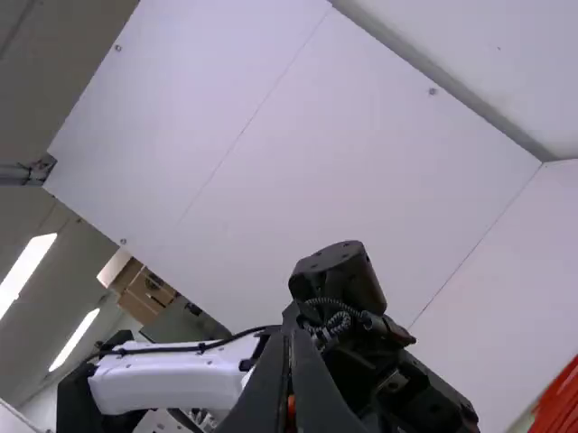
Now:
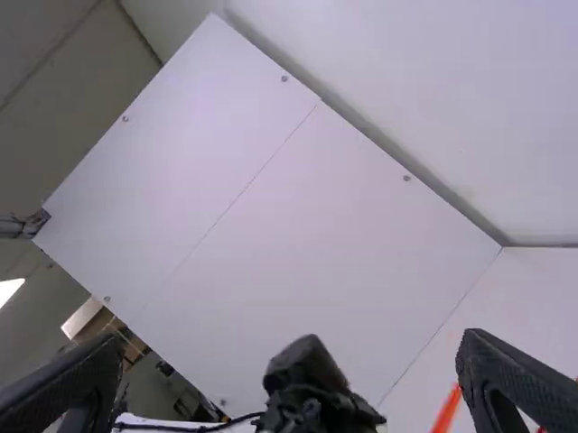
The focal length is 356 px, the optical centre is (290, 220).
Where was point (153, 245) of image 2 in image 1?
[162, 184]
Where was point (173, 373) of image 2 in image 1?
[200, 312]
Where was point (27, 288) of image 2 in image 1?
[60, 242]
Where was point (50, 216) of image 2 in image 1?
[56, 161]
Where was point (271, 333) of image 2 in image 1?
[290, 266]
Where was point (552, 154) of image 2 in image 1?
out of view
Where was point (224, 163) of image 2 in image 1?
[228, 89]
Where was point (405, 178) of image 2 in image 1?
[430, 91]
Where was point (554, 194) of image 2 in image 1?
out of view
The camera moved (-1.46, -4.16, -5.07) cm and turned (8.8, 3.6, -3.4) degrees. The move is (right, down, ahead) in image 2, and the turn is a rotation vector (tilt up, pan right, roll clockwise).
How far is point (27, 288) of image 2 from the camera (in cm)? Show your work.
Same point in image 1: (60, 242)
Lens distortion: small
Without the rotation = (60, 242) rotated by (-8.8, -3.6, 3.4) degrees = (19, 285)
Shift in x = 19 − 27 = -8 px, too small to triangulate
Depth by eye ≈ 278.5 cm
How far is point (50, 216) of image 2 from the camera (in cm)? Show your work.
Same point in image 1: (56, 161)
Lens distortion: small
Without the rotation = (56, 161) rotated by (-8.8, -3.6, 3.4) degrees = (29, 200)
Shift in x = 29 − 50 = -21 px
Pixels from centre = 29 − 290 = -261 px
Depth = (focal length × move right − pixels from centre × move ahead) ÷ shift = (356 × (-1.46) − (-261) × (-5.07)) ÷ (-21) = (-519.76 − 1323.27) ÷ (-21) = -1843.03 ÷ (-21) = 87.8 cm
